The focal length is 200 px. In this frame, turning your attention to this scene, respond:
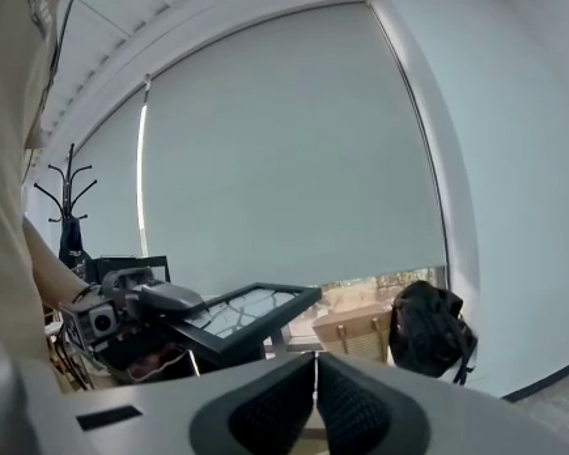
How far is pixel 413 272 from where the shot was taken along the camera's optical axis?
937mm

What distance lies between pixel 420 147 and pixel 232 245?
39.84 inches

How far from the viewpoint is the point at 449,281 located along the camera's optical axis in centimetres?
69.0

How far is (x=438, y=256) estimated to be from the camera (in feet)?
2.283

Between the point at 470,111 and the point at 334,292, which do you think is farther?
the point at 334,292

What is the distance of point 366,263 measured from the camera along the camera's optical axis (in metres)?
0.794

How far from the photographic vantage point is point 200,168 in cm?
107.1

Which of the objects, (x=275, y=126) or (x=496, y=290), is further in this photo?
(x=275, y=126)

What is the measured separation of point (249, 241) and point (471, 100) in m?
1.136

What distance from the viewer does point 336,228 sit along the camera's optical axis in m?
0.840

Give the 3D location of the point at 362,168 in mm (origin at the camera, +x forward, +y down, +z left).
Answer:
(816, -271, -338)

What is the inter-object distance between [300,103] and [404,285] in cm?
113.4

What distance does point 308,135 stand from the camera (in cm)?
89.6

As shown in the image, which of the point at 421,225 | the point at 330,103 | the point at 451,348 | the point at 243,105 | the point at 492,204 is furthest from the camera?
the point at 243,105

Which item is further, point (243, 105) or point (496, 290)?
point (243, 105)

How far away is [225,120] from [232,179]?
35.0 centimetres

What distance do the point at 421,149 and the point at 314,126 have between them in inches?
19.97

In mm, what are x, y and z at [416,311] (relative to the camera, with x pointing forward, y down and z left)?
(508, 269, -422)

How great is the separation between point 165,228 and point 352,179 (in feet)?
3.545

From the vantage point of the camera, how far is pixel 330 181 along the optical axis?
0.857m

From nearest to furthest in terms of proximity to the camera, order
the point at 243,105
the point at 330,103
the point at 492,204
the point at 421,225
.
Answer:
the point at 492,204 < the point at 421,225 < the point at 330,103 < the point at 243,105

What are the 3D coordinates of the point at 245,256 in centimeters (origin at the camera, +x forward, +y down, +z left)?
(96.8, 14.2, 19.5)

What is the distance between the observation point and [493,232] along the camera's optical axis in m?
0.455
